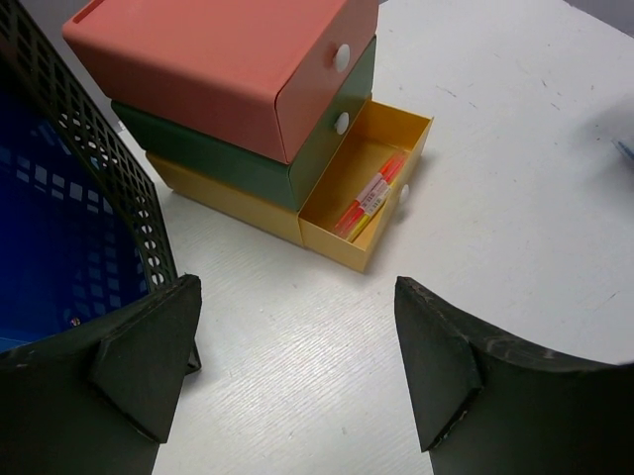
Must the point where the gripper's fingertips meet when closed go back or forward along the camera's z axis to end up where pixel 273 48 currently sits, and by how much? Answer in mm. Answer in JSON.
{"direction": "forward", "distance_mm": 126}

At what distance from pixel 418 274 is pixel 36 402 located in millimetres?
392

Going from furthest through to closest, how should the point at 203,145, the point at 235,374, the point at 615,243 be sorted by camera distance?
the point at 615,243
the point at 235,374
the point at 203,145

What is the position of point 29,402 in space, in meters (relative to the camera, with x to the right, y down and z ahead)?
(-0.044, 0.025, 0.060)

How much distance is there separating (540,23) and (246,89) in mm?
563

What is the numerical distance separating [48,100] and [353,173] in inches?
12.49

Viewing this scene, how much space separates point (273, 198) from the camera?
37.6 cm

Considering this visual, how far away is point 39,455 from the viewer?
6.6cm

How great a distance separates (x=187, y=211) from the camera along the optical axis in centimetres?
48.4

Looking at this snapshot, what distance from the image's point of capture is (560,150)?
47.6 centimetres

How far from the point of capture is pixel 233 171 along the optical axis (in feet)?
1.217

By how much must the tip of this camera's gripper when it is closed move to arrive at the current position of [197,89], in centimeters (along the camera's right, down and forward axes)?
(-7.8, -13.0, 13.8)

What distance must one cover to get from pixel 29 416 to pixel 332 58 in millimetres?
308

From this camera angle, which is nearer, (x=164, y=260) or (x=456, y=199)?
(x=164, y=260)

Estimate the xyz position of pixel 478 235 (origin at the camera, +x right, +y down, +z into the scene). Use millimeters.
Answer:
(190, -7, 434)

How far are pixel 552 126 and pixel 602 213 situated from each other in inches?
5.27

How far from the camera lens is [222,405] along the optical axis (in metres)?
0.375

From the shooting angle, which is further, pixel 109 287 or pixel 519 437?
pixel 109 287

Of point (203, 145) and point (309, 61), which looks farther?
point (203, 145)

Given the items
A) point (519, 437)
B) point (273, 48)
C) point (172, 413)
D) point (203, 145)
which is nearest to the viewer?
point (519, 437)

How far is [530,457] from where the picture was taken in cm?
6.2

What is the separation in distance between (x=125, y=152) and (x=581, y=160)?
1.758ft

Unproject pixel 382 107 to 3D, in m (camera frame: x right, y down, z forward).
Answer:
(0.086, -0.157, 0.455)

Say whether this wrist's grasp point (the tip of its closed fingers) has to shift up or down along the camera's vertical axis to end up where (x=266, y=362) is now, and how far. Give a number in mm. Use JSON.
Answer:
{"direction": "down", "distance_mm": 105}

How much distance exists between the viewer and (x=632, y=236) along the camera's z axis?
416mm

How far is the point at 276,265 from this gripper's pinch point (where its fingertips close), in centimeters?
29.2

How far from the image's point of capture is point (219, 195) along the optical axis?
43.2 centimetres
